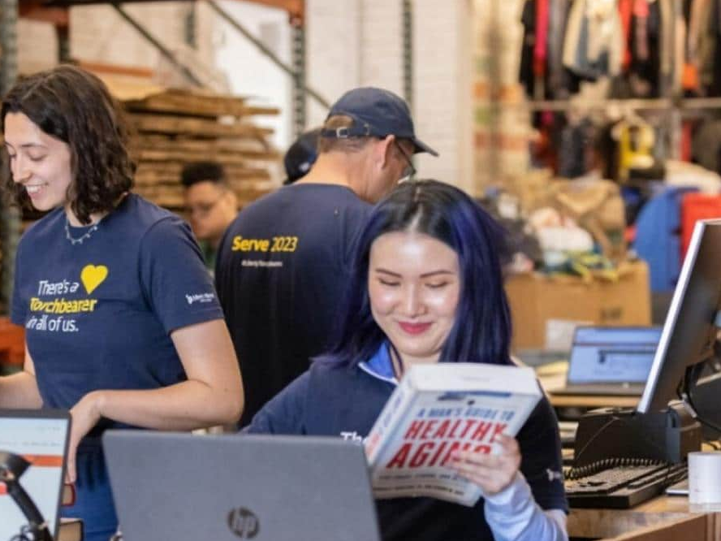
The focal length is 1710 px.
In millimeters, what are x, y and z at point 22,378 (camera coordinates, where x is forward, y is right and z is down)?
(3346, -661, 210)

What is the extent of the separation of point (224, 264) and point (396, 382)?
76.0 inches

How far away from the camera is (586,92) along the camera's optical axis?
1177cm

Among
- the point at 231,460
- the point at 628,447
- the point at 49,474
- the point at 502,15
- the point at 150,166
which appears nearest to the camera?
the point at 231,460

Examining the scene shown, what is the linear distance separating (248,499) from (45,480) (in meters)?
0.53

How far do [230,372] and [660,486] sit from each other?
97 centimetres

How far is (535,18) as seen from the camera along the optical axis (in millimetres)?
11027

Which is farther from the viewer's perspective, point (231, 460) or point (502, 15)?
point (502, 15)

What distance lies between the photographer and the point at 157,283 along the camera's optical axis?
10.1ft

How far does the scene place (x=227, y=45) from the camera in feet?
35.2

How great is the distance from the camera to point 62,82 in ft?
10.2

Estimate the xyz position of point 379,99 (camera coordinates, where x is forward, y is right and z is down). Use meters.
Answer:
(4.51, 0.05, -0.45)

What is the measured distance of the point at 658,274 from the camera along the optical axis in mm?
9606

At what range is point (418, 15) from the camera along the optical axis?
977cm

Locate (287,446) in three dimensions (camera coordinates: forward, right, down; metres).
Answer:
(2.10, -0.09, 0.22)

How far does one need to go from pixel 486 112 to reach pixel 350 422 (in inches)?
325

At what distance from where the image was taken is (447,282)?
2.60 metres

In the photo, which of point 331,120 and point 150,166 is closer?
point 331,120

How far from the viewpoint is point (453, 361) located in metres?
2.60

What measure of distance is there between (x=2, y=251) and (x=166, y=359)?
8.82 feet

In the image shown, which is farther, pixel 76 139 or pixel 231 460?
pixel 76 139

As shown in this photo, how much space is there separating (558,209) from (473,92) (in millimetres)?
1213

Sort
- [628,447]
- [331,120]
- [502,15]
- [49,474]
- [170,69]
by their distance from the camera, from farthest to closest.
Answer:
[502,15] > [170,69] > [331,120] > [628,447] > [49,474]
